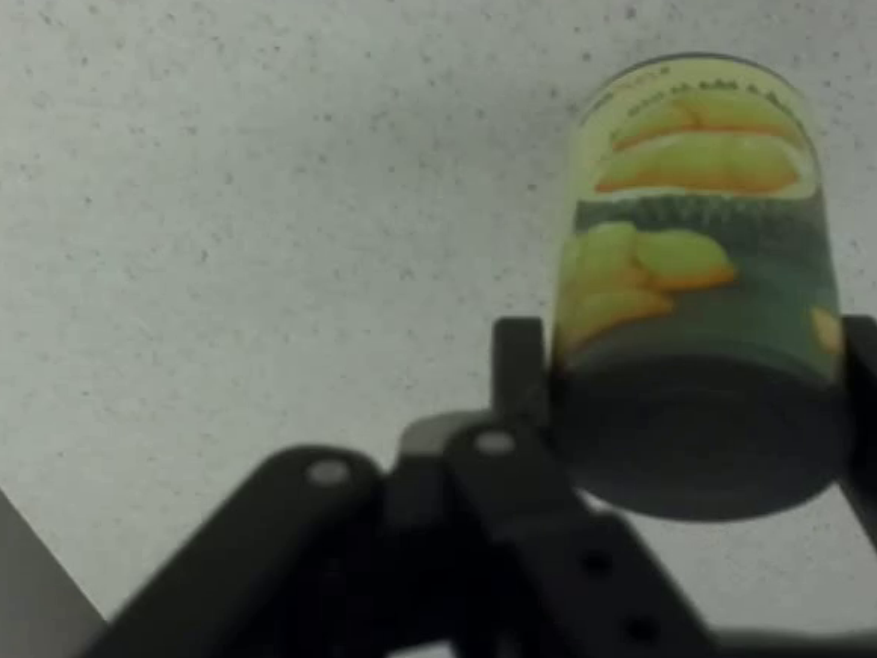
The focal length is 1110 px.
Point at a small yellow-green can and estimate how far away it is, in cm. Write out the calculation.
Position in the image: (699, 428)
Endpoints: (555, 300), (833, 274)
Size in pixels = √((833 - 555)² + (300 - 274)²) = 279 px
Actual size ≈ 4.1 cm
Depth = focal length × actual size / size in pixels = 1110 × 4.1 / 279 = 16.3 cm
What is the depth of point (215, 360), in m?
0.38
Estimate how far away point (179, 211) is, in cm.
34.0
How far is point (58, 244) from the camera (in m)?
0.35
